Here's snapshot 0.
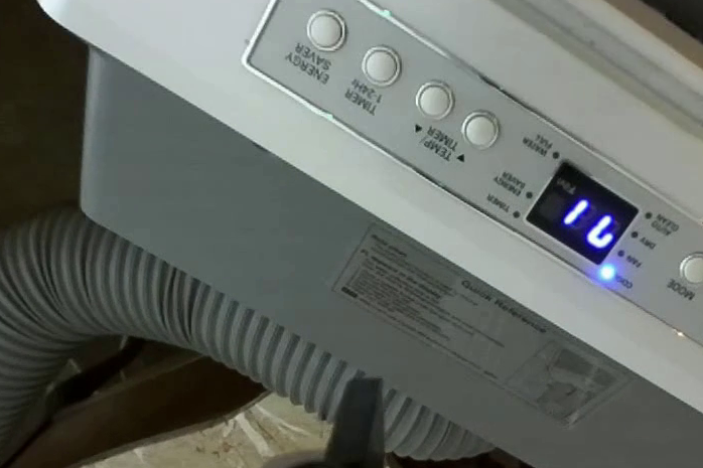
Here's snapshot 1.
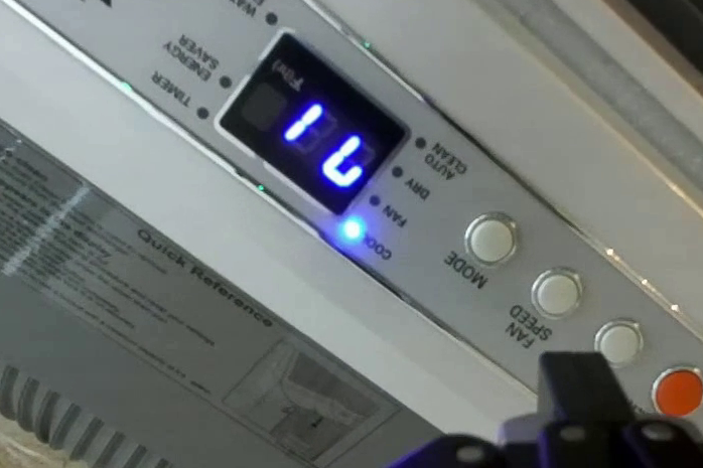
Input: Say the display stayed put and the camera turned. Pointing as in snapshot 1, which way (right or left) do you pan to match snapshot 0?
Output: left
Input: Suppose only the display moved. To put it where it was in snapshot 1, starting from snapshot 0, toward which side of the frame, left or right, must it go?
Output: left
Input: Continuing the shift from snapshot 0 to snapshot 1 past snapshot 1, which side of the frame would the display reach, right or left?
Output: left
